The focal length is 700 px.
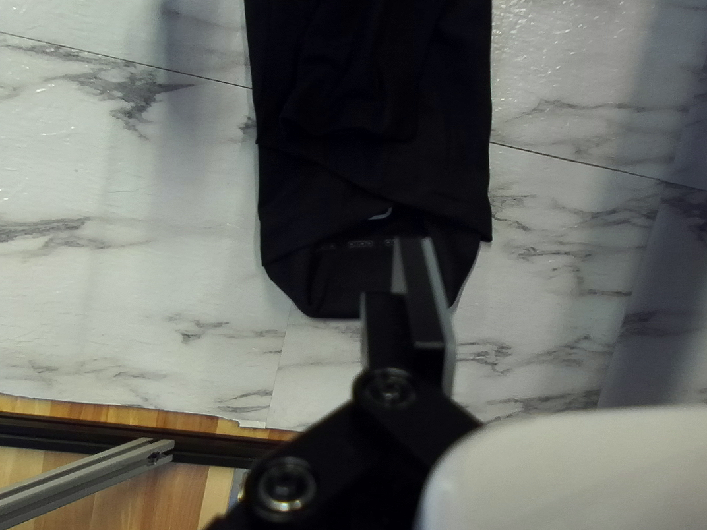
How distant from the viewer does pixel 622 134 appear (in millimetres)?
602

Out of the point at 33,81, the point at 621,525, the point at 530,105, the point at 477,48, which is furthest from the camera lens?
the point at 530,105

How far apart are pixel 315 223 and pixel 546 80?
0.743 feet

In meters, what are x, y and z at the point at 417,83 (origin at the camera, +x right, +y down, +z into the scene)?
(0.049, -0.139, 0.530)

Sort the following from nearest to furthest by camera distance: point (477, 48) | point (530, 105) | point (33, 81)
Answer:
point (33, 81), point (477, 48), point (530, 105)

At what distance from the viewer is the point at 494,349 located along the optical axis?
628mm

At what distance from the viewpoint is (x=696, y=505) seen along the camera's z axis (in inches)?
2.77

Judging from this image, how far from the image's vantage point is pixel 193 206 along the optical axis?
1.764 ft

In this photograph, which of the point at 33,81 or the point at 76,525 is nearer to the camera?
the point at 33,81

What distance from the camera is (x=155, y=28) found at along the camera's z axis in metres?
0.499

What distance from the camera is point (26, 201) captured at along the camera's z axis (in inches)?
20.05

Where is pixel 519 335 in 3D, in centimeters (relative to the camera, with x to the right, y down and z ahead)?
(14.8, 6.3, 63.0)

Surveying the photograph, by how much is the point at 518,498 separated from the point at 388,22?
18.67 inches

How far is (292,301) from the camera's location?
576 mm

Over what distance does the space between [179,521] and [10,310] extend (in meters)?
0.235

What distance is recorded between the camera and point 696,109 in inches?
24.06

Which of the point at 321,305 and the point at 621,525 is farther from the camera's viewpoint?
the point at 321,305

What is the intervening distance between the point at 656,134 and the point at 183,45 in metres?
0.404

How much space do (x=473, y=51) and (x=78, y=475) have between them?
1.416 ft

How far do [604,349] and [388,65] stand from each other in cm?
33.9

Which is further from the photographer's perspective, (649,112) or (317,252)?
(649,112)

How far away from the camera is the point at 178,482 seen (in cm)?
59.9

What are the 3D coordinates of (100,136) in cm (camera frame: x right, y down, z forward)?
(-18.8, -9.6, 50.9)
